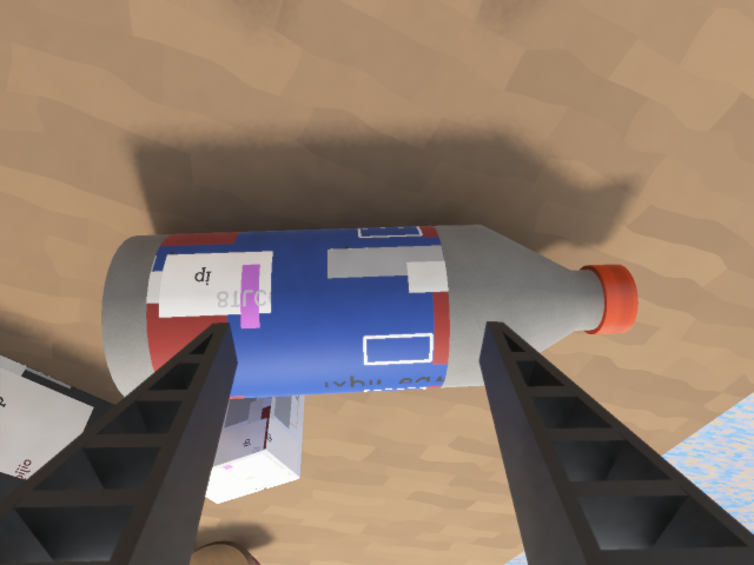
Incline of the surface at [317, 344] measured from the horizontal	23°
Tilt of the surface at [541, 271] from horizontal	76°
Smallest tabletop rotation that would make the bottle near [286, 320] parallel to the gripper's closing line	1°
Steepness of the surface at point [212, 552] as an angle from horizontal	89°
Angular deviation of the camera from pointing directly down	41°
